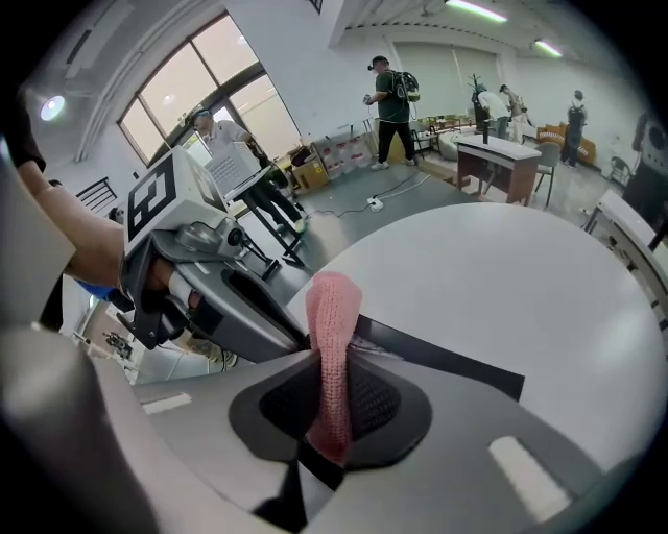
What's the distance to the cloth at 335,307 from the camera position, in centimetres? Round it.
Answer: It's 10 centimetres away.
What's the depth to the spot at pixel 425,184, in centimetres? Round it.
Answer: That's 147 centimetres.
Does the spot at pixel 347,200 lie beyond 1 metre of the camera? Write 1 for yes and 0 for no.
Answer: 1
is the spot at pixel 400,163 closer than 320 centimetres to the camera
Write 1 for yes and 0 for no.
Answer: 1
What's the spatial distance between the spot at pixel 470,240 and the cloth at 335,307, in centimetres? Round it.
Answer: That's roughly 17 centimetres.
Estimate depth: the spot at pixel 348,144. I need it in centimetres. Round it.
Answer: Roughly 238 centimetres.
